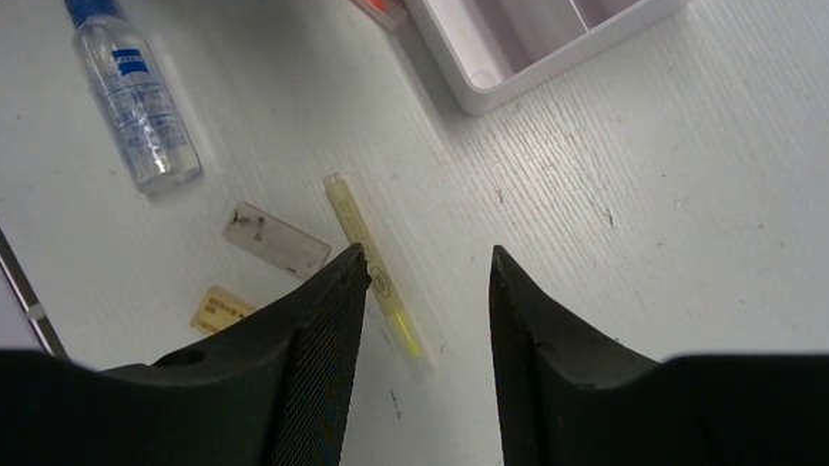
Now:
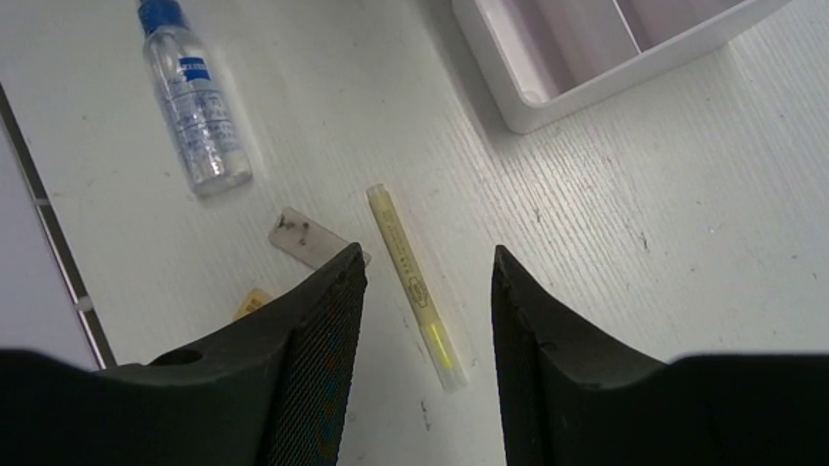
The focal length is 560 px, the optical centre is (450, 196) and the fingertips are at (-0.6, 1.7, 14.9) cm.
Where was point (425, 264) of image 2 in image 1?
[387, 252]
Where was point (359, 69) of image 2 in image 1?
[306, 52]
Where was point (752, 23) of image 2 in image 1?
out of view
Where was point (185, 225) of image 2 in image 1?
[136, 225]
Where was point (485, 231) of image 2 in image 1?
[447, 216]
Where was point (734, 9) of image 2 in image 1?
out of view
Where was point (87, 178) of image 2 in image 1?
[27, 181]
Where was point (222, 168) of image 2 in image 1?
[168, 166]
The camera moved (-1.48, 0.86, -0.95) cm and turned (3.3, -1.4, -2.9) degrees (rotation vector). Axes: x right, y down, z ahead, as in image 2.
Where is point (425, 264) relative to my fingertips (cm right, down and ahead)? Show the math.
Same point in image 1: (387, 252)
Lens distortion: small
Without the rotation = (387, 252) rotated by (-3.3, 1.4, 2.9) degrees = (397, 282)
Disparity in x = 397 − 425 = -28 px
Pixels from centre = 397 − 450 = -53 px
Depth = (focal length × move right − pixels from centre × move ahead) ÷ disparity = (560 × (-1.48) − (-53) × (-0.95)) ÷ (-28) = (-828.8 − 50.35) ÷ (-28) = -879.15 ÷ (-28) = 31.4 cm
Right of the camera = (x − centre x) × depth ÷ focal length = (425 − 450) × 31.4 ÷ 560 = -1.4 cm
Down from the camera = (y − centre y) × depth ÷ focal length = (264 − 196) × 31.4 ÷ 560 = 3.8 cm
Offset = (right, down, depth) − fingertips = (-1.4, 3.8, 31.4) − (-0.6, 1.7, 14.9) = (-0.8, 2.1, 16.5) cm
If I closed now, would that point be between the fingertips? no
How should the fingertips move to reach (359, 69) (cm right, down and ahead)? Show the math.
Same point in image 1: (306, 52)
Lens distortion: small
Without the rotation = (306, 52) rotated by (-3.3, 1.4, 2.9) degrees = (329, 80)
Disparity in x = 329 − 359 = -30 px
Pixels from centre = 329 − 450 = -121 px
Depth = (focal length × move right − pixels from centre × move ahead) ÷ disparity = (560 × (-1.48) − (-121) × (-0.95)) ÷ (-30) = (-828.8 − 114.95) ÷ (-30) = -943.75 ÷ (-30) = 31.5 cm
Right of the camera = (x − centre x) × depth ÷ focal length = (359 − 450) × 31.5 ÷ 560 = -5.1 cm
Down from the camera = (y − centre y) × depth ÷ focal length = (69 − 196) × 31.5 ÷ 560 = -7.1 cm
Offset = (right, down, depth) − fingertips = (-5.1, -7.1, 31.5) − (-0.6, 1.7, 14.9) = (-4.5, -8.8, 16.6) cm
If I closed now, would that point be between the fingertips? no
